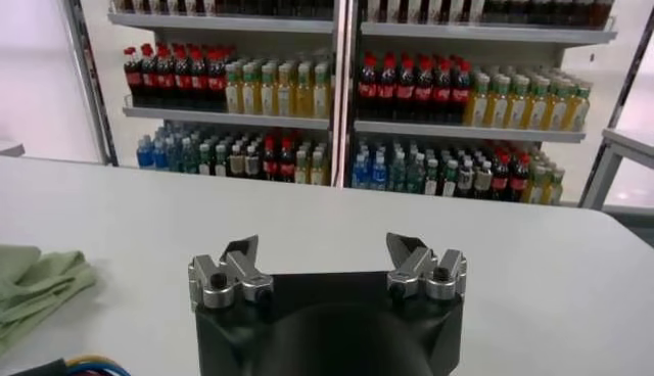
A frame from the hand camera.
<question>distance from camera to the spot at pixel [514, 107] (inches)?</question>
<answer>49.8 in.</answer>
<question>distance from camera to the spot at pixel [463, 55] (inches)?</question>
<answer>58.9 in.</answer>
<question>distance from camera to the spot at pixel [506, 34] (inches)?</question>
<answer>46.0 in.</answer>
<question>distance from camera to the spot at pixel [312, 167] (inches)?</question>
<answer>57.9 in.</answer>
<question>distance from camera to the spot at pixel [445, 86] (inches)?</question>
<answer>50.5 in.</answer>
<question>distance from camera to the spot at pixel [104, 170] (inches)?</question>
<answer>23.8 in.</answer>
